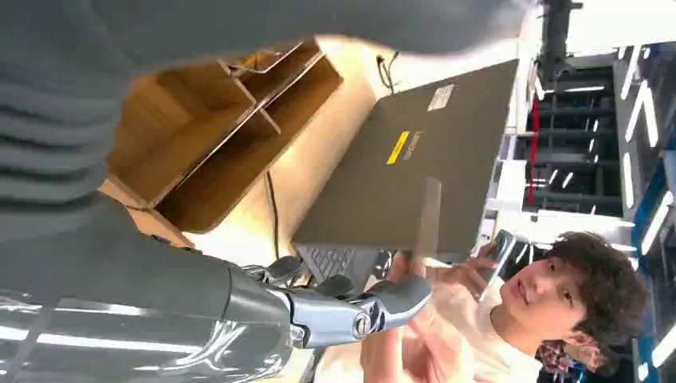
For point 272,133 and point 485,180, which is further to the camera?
point 485,180

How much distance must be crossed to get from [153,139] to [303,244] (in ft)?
0.842

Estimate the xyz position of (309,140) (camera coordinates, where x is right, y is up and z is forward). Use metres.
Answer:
(-0.041, 0.078, 0.497)

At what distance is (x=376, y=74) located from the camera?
0.685 metres

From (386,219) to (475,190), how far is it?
0.104 meters

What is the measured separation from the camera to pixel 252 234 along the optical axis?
0.413 meters

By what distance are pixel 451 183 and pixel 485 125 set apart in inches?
4.21

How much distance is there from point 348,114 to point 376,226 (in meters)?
0.258

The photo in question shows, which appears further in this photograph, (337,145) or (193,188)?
(337,145)

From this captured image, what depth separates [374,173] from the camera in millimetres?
495

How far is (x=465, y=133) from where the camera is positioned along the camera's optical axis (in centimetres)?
45.1

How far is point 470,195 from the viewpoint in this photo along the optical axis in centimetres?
36.5

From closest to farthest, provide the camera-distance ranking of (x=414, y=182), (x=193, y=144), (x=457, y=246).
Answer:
1. (x=193, y=144)
2. (x=457, y=246)
3. (x=414, y=182)

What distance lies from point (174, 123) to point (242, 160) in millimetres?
60

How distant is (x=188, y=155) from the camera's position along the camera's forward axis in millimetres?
218

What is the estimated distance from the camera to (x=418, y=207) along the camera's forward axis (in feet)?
1.293

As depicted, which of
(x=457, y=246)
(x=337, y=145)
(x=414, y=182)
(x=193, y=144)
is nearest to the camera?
(x=193, y=144)

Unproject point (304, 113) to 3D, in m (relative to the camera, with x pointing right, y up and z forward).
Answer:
(-0.028, 0.066, 0.285)

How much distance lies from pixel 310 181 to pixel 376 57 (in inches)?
12.67

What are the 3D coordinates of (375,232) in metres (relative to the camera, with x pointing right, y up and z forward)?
(0.043, -0.045, 0.403)

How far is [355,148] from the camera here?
586 millimetres

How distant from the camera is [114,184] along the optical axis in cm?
17.0
